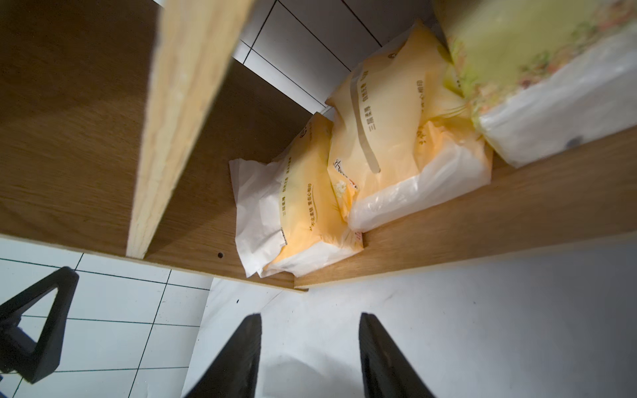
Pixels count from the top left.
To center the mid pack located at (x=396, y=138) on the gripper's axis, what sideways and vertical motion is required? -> 4.6cm to the right, then 6.1cm up
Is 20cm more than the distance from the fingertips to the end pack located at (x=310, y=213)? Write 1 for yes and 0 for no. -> 1
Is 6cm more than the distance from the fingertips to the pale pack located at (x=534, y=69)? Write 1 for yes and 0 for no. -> 0
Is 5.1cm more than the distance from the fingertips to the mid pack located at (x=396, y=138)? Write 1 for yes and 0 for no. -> 0
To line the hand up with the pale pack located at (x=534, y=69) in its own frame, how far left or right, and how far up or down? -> 8.2cm to the right, then 9.1cm up
